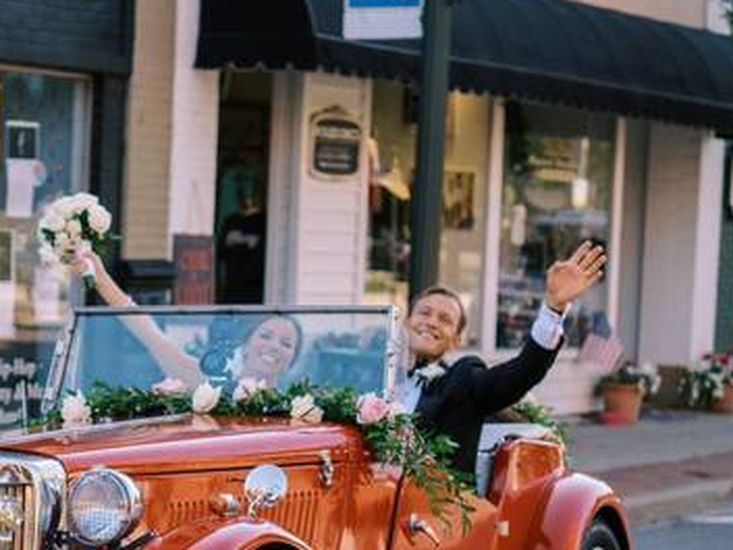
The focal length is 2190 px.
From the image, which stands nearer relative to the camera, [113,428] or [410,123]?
[113,428]

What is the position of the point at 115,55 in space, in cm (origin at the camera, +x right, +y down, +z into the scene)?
(-170, -149, 1489)

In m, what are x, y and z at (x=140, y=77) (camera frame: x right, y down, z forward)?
(-1.56, -1.36, 15.18)

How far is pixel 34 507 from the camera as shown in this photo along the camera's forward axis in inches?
246

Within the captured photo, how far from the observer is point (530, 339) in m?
7.54

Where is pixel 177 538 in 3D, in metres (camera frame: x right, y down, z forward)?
(-0.53, 0.75, 6.21)

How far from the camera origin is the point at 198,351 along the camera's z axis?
7.84 m

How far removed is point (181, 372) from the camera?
25.5 ft

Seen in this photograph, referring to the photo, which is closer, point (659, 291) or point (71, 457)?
point (71, 457)

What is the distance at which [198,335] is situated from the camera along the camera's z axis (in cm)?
787

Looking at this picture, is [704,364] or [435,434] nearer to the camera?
[435,434]

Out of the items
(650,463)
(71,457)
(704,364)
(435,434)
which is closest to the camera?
(71,457)

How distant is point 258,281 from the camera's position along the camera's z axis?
16911 mm

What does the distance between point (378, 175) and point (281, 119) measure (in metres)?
1.35

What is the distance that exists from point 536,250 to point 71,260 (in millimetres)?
12261

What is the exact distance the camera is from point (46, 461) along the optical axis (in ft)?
20.9

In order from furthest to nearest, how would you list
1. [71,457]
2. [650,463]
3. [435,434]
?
[650,463] > [435,434] > [71,457]

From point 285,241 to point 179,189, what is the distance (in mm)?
1454

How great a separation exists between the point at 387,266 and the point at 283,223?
1480mm

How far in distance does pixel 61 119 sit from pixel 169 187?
1072 millimetres

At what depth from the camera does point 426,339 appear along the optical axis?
806cm

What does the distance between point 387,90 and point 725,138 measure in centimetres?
496

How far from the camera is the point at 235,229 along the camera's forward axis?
16.9 metres
